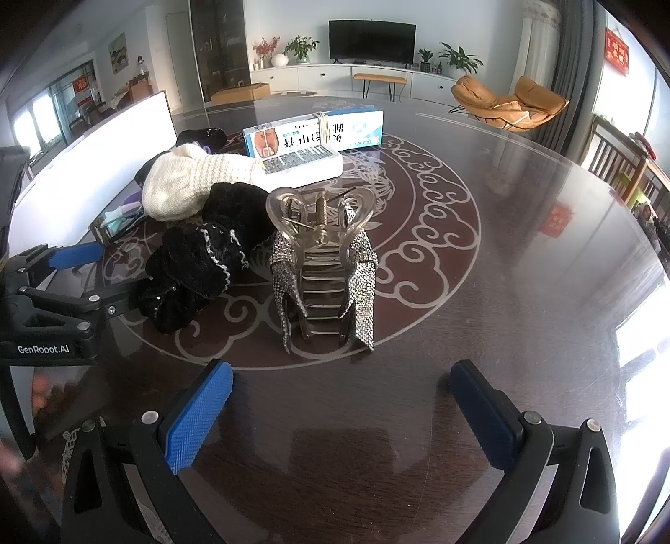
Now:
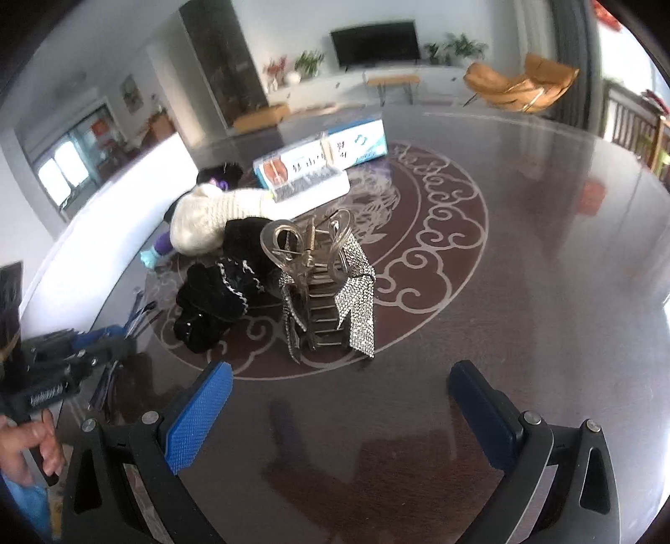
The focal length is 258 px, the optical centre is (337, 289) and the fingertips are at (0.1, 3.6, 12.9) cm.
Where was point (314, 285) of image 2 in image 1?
[309, 266]
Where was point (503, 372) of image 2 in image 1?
[498, 373]
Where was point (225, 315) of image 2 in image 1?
[205, 291]
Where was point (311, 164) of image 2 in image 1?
[304, 141]
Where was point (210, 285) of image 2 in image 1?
[191, 253]
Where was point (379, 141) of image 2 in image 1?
[375, 131]
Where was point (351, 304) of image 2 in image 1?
[357, 291]
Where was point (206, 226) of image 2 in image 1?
[186, 189]
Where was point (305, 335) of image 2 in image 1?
[299, 321]
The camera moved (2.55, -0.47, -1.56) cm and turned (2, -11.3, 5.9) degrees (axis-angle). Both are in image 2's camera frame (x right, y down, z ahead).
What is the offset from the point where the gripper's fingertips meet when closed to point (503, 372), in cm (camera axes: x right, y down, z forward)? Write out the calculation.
Same point in image 1: (498, 373)
Lens distortion: large, but it mostly cancels out here
Without the rotation = (498, 373) rotated by (-2, 11.3, -5.9) degrees = (593, 375)
Parallax in x = 593 - 503 = 90 px
Pixels from centre = 593 - 337 = 256 px
Depth = (focal length · move right - pixels from centre · move ahead) / parallax = (258 · 2.55 - 256 · (-1.56)) / 90 = (657.9 - (-399.36)) / 90 = 1057.26 / 90 = 11.7 cm
Right of the camera ≈ 9.2 cm
Down from the camera ≈ 4.7 cm
Offset = (right, down, depth) - fingertips = (9.2, 4.7, 11.7) - (0.1, 3.6, 12.9) = (9.1, 1.1, -1.2) cm
If I closed now, would that point be between the fingertips? no
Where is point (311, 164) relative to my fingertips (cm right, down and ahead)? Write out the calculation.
Same point in image 1: (304, 141)
Lens distortion: too large to triangulate
Depth by eye ≈ 25.1 cm
Right of the camera ≈ -2.8 cm
Down from the camera ≈ -13.3 cm
Offset = (right, down, depth) - fingertips = (-2.8, -13.3, 25.1) - (0.1, 3.6, 12.9) = (-2.9, -16.9, 12.2) cm
If I closed now, would that point be between the fingertips? no
